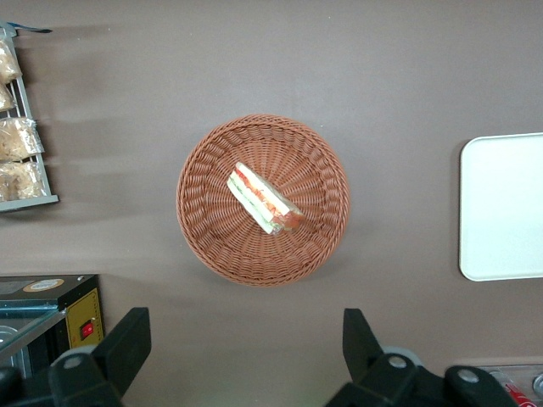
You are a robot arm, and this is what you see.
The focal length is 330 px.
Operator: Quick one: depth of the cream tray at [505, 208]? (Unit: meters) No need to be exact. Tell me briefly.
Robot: 0.60 m or so.
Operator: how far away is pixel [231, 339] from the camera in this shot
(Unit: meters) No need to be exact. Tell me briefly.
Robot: 0.65 m, roughly.
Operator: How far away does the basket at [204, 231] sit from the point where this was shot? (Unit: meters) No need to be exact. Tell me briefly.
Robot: It's about 0.60 m away.
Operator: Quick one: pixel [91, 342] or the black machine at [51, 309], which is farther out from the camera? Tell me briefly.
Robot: Farther: pixel [91, 342]
